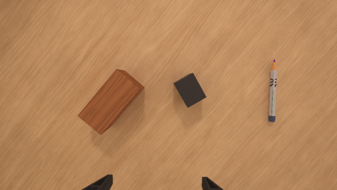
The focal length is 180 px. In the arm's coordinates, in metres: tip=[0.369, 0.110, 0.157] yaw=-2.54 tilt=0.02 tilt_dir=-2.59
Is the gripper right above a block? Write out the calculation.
Block: pixel (189, 90)
Going straight down, the gripper lands at: (162, 128)
Gap right in the image ≈ 0.042 m
Gap up in the image ≈ 0.070 m
Image right, in the arm's axes = (cos(yaw), sin(yaw)) = (cos(-2.54), sin(-2.54)) = (-0.824, -0.566)
Image up, in the arm's axes = (-sin(yaw), cos(yaw)) = (0.566, -0.824)
Move = gap right · image right + gap up · image up = 0.042 · (-0.824, -0.566) + 0.070 · (0.566, -0.824) = (0.005, -0.081) m
New position = tip + move = (0.369, 0.110) + (0.005, -0.081) = (0.374, 0.029) m
Length of the move = √(0.005² + (-0.081)²) = 0.081 m
Lined up (within 0.02 m)? 0.081 ≥ 0.02, so no
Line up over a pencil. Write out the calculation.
Pencil: pixel (272, 92)
Going straight down, the gripper lands at: (162, 128)
Gap right in the image ≈ 0.188 m
Gap up in the image ≈ 0.065 m
Image right, in the arm's axes = (cos(yaw), sin(yaw)) = (cos(-2.54), sin(-2.54)) = (-0.824, -0.566)
Image up, in the arm's axes = (-sin(yaw), cos(yaw)) = (0.566, -0.824)
Move = gap right · image right + gap up · image up = 0.188 · (-0.824, -0.566) + 0.065 · (0.566, -0.824) = (-0.118, -0.160) m
New position = tip + move = (0.369, 0.110) + (-0.118, -0.160) = (0.251, -0.050) m
Length of the move = √((-0.118)² + (-0.160)²) = 0.199 m
Already lined up (within 0.02 m)? 0.199 ≥ 0.02, so no
